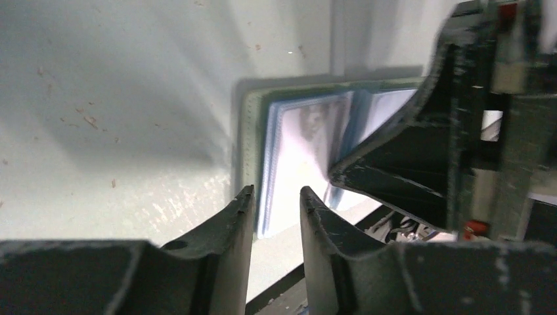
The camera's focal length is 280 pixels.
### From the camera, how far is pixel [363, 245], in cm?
7.5 centimetres

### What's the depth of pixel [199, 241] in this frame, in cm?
7.8 centimetres

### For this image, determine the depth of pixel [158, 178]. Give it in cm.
13.1 centimetres

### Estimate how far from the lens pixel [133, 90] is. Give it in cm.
10.8 centimetres

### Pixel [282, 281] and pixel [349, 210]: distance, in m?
0.085 metres

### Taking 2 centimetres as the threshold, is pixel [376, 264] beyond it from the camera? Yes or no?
yes

